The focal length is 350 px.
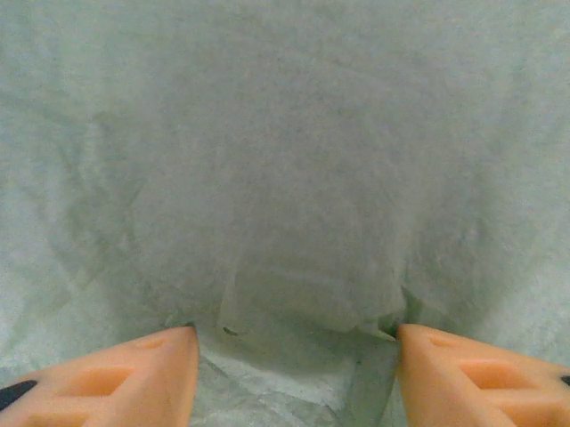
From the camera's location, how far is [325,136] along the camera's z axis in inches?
2.97

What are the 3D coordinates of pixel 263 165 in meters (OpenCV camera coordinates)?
(-0.006, -0.010, 0.076)

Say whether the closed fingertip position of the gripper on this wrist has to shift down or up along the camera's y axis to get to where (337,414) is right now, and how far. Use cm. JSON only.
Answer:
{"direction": "down", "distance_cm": 1.8}

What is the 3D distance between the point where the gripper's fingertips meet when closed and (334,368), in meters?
0.01

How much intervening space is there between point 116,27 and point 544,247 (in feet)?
0.34

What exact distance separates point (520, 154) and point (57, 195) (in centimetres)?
10.2

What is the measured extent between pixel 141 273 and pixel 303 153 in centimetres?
4.8

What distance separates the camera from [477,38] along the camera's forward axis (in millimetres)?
73

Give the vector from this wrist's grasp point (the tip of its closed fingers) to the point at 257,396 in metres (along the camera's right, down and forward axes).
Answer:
(-0.010, 0.015, 0.002)

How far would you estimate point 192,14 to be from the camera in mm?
70

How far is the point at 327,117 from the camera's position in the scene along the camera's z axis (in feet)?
0.25

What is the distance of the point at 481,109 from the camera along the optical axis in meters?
0.07

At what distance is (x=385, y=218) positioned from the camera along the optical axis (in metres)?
0.08

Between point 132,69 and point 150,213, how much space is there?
31 millimetres

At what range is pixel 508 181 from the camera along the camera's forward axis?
0.08m

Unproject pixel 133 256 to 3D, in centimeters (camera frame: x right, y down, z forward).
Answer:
(-3.7, 1.0, 8.3)

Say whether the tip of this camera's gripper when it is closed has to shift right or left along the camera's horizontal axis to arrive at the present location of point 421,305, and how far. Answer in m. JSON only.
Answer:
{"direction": "right", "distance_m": 0.031}

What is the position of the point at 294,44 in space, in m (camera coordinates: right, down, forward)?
(0.001, -0.035, 0.072)

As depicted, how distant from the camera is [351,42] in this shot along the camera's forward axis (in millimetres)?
72

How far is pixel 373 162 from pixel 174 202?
4.5 cm

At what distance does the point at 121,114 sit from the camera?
2.87 inches

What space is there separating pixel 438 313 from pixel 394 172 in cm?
3.7
